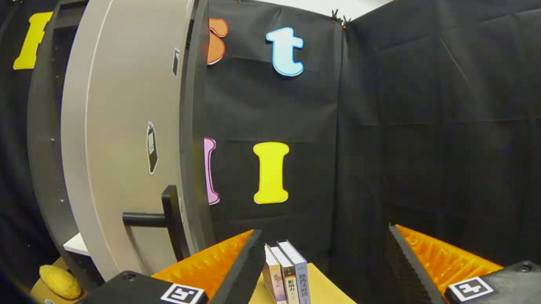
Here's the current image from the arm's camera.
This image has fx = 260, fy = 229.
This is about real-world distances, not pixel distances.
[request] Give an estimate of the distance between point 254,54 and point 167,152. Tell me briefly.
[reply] They're about 94.9 cm apart.
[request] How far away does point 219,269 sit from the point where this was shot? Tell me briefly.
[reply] About 10.7 cm.
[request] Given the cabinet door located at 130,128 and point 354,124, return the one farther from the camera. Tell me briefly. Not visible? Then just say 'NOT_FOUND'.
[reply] The more distant is point 354,124.
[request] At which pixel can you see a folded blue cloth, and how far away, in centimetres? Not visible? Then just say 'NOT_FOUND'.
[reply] NOT_FOUND
